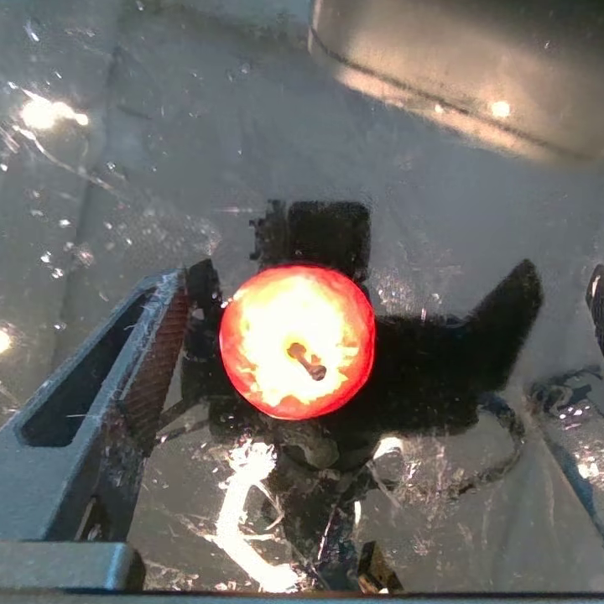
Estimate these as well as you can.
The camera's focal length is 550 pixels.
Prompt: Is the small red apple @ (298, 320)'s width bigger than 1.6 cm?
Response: yes

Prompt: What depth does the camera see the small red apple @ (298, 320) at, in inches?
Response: 4.4

